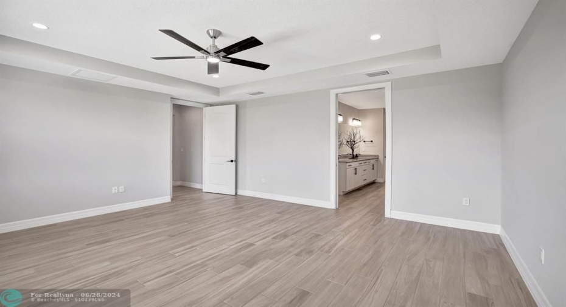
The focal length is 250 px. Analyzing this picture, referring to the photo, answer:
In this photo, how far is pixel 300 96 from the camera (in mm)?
5402

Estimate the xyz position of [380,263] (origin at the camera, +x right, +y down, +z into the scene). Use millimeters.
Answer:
(1041, 1174, 2637)

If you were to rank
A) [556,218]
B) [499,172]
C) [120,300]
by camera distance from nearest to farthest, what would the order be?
1. [556,218]
2. [120,300]
3. [499,172]

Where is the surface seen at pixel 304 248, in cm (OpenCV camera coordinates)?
(27, 117, 304)

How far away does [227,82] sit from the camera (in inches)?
209

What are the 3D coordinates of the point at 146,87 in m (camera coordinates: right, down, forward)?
(-2.70, -1.31, 4.92)

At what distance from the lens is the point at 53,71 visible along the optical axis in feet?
12.6

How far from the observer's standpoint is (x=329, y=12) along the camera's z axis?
2496mm

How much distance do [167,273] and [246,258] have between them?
802 millimetres

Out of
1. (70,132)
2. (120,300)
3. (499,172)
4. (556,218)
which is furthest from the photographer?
(70,132)

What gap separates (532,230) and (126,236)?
456 cm

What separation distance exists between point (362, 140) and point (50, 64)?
8.23 meters

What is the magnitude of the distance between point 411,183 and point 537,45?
8.24ft

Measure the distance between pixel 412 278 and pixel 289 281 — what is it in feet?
3.83

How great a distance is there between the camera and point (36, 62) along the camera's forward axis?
3.46 meters

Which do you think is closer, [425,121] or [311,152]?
[425,121]

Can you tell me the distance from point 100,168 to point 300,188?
389 centimetres

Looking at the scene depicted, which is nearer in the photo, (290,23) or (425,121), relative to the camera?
(290,23)

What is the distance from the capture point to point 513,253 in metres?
2.70

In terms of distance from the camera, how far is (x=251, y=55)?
12.2ft

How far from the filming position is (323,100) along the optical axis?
5.08 metres

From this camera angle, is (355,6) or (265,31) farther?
(265,31)

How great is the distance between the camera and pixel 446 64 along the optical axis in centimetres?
351
